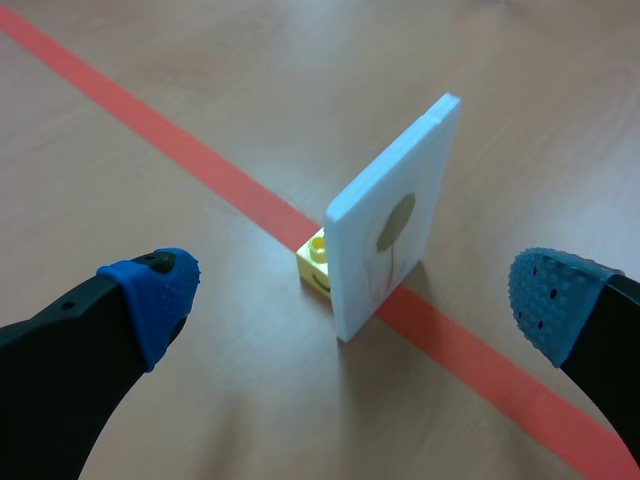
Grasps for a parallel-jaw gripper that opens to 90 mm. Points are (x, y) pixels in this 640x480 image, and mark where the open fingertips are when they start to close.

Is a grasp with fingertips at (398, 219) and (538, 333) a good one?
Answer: No

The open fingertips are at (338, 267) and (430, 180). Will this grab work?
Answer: No

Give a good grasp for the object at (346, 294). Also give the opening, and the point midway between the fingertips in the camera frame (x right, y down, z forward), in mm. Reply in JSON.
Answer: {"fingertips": [[294, 296], [462, 160]], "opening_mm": 78, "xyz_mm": [21, -9, 126]}

